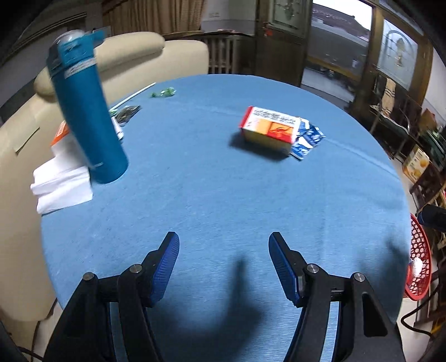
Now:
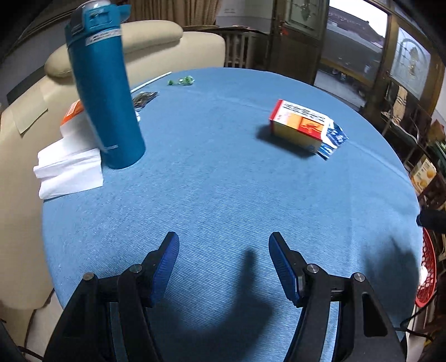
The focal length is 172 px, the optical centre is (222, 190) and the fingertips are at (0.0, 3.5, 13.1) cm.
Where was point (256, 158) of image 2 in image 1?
[228, 166]
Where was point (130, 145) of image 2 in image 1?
[113, 162]
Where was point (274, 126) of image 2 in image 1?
[245, 133]
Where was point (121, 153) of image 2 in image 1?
[107, 169]
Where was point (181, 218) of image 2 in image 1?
[161, 226]
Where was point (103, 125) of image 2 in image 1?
[88, 146]
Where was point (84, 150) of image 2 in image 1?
[74, 167]
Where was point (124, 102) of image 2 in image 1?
[105, 124]
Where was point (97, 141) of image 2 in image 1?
[84, 159]
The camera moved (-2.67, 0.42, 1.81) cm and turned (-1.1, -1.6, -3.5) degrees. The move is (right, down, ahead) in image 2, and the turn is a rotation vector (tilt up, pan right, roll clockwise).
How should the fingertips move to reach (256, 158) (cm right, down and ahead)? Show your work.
Same point in image 1: (228, 166)
Lens distortion: small
Without the rotation = (228, 166) rotated by (1.1, 1.6, 3.5) degrees = (234, 163)
Shift in x = 234 - 256 = -22 px
Pixels from centre = 234 - 222 = 12 px
Depth = (focal length * move right - pixels from centre * move ahead) / shift = (172 * (-2.67) - 12 * 1.81) / (-22) = (-459.24 - 21.72) / (-22) = -480.96 / (-22) = 21.9 cm
Right of the camera = (x - centre x) * depth / focal length = (256 - 222) * 21.9 / 172 = 4.3 cm
Down from the camera = (y - centre y) * depth / focal length = (158 - 190) * 21.9 / 172 = -4.1 cm
Offset = (right, down, depth) - fingertips = (4.3, -4.1, 21.9) - (0.0, 3.5, 13.1) = (4.3, -7.6, 8.8) cm
If I closed now, would that point be between the fingertips? no
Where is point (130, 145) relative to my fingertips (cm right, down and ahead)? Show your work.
Same point in image 1: (113, 162)
Lens distortion: too large to triangulate
Depth ~ 19.0 cm
Right of the camera ~ -11.7 cm
Down from the camera ~ -5.8 cm
Offset = (right, down, depth) - fingertips = (-11.7, -5.8, 19.0) - (0.0, 3.5, 13.1) = (-11.7, -9.3, 5.9) cm
If I closed now, would that point be between the fingertips? no
